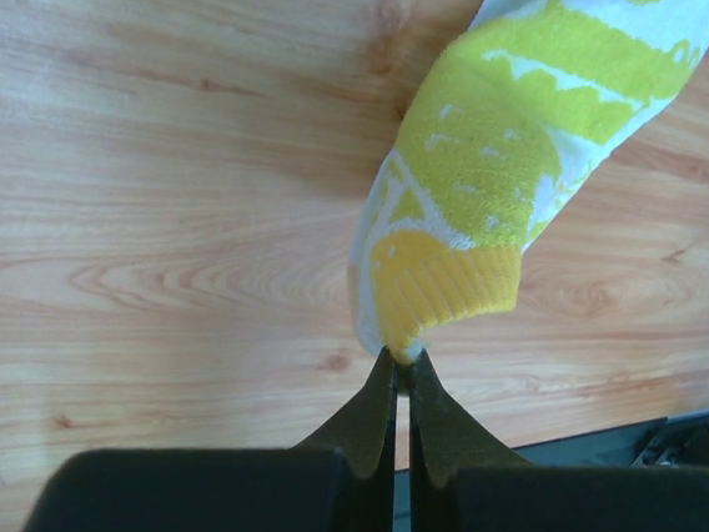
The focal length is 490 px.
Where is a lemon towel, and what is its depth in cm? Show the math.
Location: (542, 89)
Edge pixels: (433, 67), (582, 183)
Apparent size = sqrt((582 - 433)**2 + (183 - 67)**2) = 189 px
Physical size ~ 6.8 cm
Depth = focal length * physical size / apparent size = 490 * 6.8 / 189 = 17.6 cm
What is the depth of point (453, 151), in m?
0.152
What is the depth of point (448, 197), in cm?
14.5
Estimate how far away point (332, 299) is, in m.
0.248
